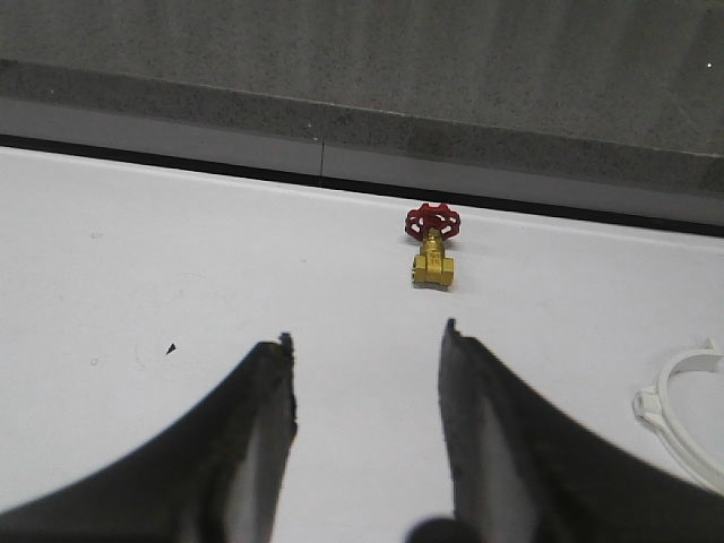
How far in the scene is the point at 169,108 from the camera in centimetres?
53.9

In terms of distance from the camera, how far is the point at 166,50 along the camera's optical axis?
57.1cm

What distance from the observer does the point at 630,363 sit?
1.471ft

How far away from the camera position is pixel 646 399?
1.329 ft

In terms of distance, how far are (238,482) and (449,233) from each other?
1.511 feet

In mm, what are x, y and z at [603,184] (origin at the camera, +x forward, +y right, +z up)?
(564, 243, 62)

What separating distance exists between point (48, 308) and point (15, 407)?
3.45 inches

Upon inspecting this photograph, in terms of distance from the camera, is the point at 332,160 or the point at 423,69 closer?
the point at 332,160

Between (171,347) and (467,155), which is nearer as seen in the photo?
(171,347)

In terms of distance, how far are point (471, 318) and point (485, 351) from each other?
1.201ft

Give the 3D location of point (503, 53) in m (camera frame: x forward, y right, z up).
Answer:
(0.682, 0.172, 0.236)

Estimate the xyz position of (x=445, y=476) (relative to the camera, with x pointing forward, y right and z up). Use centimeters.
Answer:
(35.7, 5.2, -14.7)

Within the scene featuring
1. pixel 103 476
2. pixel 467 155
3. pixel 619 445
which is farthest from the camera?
pixel 467 155

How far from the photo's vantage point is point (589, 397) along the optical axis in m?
0.418

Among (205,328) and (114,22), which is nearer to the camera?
(205,328)

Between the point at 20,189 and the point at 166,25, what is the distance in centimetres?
23.8

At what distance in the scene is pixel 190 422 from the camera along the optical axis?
0.084 metres

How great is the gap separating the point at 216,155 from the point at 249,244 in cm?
12.7

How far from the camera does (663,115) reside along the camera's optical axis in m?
0.588

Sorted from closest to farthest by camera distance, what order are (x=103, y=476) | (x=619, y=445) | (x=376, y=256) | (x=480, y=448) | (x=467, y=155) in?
(x=103, y=476) → (x=480, y=448) → (x=619, y=445) → (x=376, y=256) → (x=467, y=155)

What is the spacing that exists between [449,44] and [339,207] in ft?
0.894

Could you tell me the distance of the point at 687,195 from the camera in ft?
1.859

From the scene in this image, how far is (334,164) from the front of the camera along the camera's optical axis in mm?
576
